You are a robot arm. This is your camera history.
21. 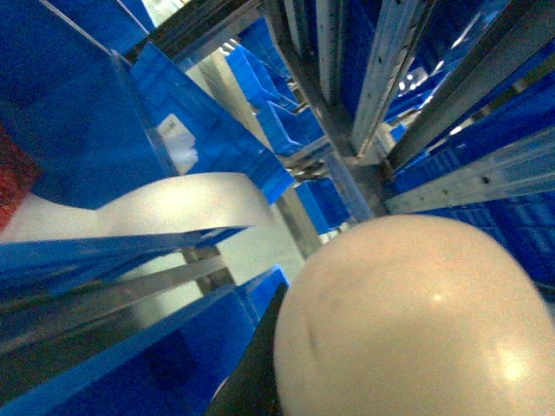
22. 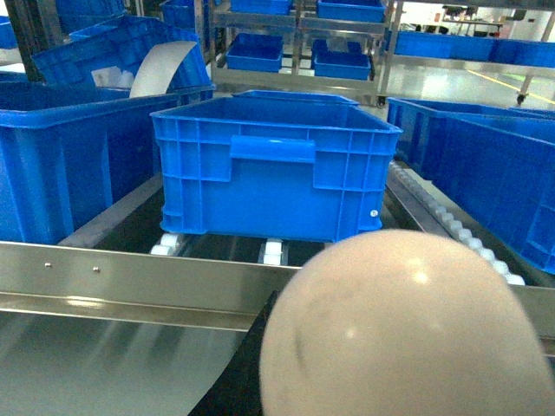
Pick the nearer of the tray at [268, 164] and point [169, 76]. tray at [268, 164]
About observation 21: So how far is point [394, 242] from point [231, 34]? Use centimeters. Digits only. 89.9
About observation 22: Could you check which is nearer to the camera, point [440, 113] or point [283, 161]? point [283, 161]
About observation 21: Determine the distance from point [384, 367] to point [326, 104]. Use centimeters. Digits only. 102.1
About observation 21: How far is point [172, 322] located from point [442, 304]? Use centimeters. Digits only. 35.0
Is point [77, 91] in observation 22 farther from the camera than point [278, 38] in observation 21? no
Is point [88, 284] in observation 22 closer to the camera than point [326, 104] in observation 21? yes
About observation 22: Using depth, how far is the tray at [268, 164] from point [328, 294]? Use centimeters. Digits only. 37.1
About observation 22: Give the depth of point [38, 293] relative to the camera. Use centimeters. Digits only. 42.2
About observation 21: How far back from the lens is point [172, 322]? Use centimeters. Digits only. 36.8
